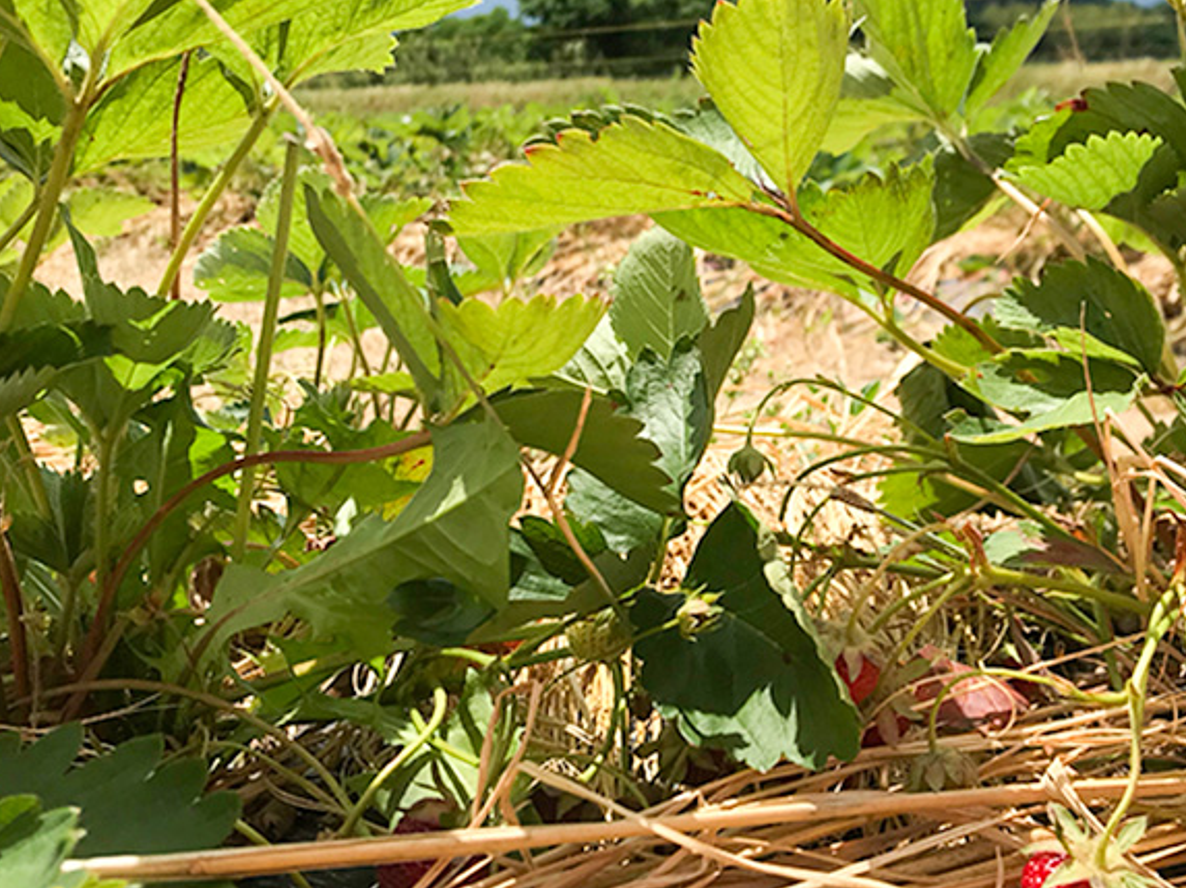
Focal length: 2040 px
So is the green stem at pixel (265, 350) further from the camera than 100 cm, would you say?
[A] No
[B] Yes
A
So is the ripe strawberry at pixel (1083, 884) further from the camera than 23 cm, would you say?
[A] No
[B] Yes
B
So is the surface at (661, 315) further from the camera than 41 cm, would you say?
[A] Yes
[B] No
A
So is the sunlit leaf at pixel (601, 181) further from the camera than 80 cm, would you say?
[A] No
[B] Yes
A
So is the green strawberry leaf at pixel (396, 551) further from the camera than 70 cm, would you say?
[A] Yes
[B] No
B
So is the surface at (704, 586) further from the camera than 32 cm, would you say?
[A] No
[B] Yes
B
